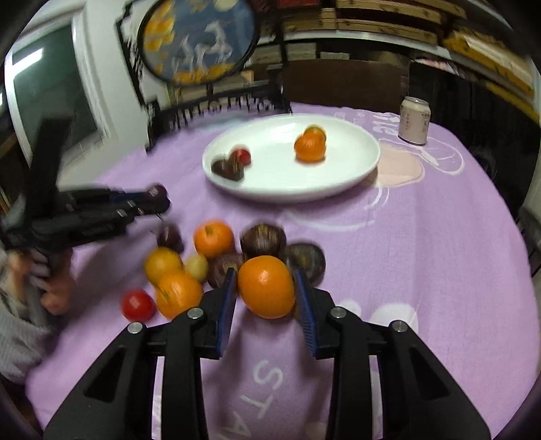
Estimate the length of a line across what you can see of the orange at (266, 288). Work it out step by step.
Physical size: about 3.9 cm
Edge pixels: (262, 255), (270, 319)
Size in the image = sqrt((270 - 262)^2 + (319 - 255)^2) = 64 px
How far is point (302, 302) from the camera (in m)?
0.09
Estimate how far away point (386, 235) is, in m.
0.18
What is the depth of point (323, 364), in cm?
11.3
